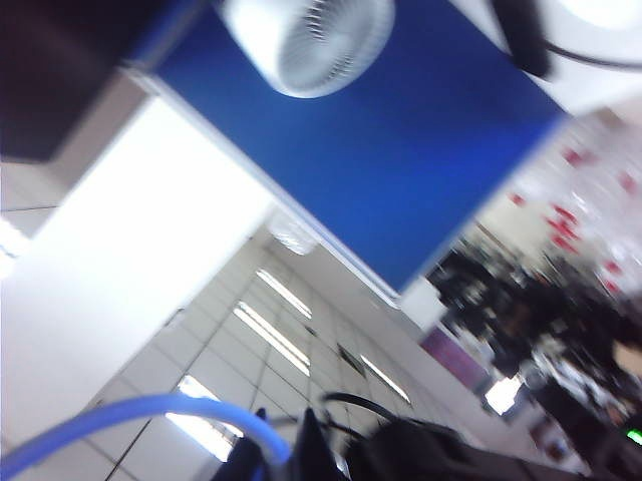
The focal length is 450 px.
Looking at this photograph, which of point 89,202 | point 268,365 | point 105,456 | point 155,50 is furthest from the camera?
point 268,365

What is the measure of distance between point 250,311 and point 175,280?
307.0 cm

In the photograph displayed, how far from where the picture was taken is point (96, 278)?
1.70 m

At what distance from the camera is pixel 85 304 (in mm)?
1715

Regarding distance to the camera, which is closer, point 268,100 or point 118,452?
point 268,100

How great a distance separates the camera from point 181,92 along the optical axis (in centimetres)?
79.4

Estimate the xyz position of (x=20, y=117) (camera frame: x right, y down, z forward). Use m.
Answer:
(-0.231, -0.092, 0.345)

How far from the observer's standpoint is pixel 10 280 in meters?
1.70

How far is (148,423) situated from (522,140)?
237.0cm

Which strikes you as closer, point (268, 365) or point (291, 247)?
point (291, 247)

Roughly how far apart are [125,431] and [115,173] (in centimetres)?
135.9

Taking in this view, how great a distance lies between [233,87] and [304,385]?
390.4 centimetres

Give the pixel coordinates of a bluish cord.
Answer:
[151, 411]

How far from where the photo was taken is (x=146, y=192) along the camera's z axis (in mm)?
1661

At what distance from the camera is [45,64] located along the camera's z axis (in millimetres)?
329

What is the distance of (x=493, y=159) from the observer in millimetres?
816

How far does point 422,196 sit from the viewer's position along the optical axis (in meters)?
0.82

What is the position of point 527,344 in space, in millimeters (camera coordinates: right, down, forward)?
(1570, 826, 3594)
